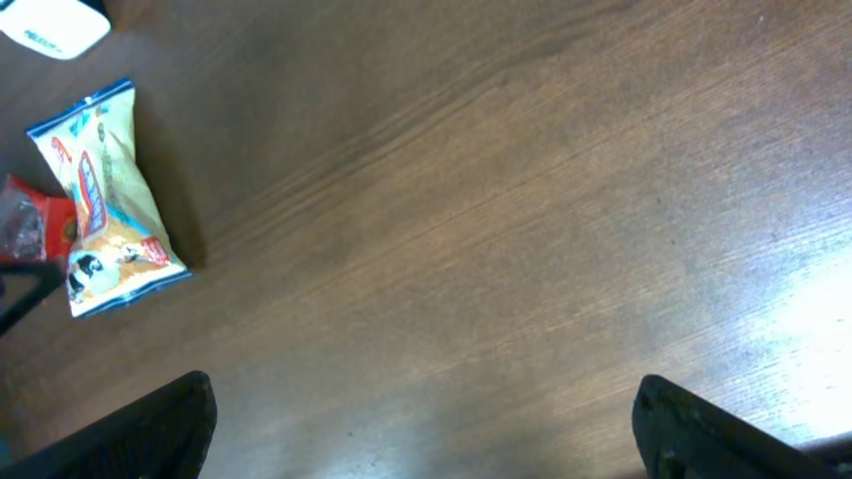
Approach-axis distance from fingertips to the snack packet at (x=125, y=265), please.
About 0.292 metres
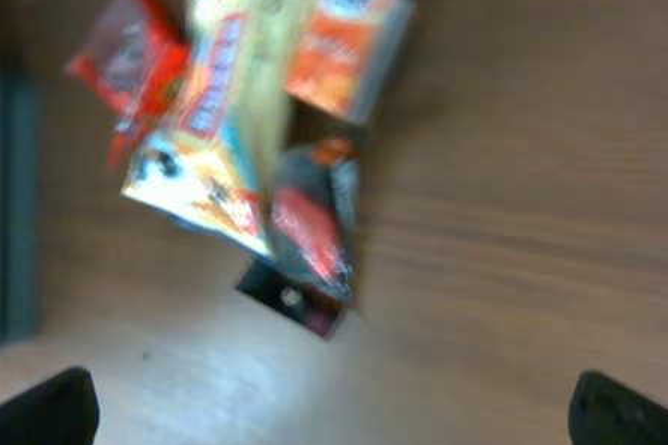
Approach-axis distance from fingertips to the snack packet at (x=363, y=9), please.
About 0.221 metres
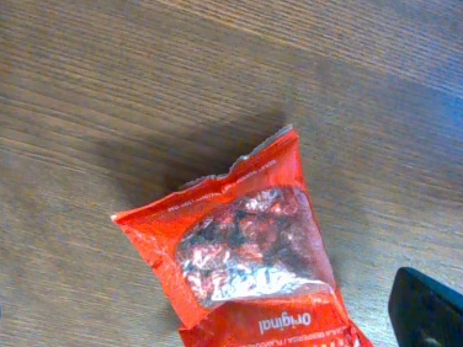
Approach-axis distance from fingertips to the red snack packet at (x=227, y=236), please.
About 0.101 metres
